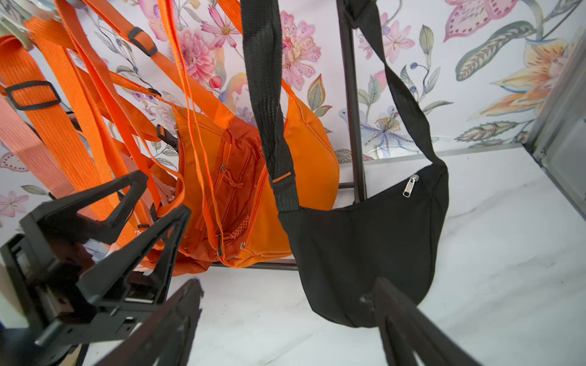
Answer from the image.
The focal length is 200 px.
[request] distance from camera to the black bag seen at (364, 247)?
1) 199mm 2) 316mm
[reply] 2
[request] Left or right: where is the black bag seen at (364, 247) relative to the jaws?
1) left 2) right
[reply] 2
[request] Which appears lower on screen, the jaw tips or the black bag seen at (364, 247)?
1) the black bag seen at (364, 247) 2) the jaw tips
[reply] 2
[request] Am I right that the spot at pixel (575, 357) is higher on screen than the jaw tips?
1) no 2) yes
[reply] 1
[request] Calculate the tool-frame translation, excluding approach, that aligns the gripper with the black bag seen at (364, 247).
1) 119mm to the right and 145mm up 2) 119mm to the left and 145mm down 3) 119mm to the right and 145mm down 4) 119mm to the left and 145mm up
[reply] 3
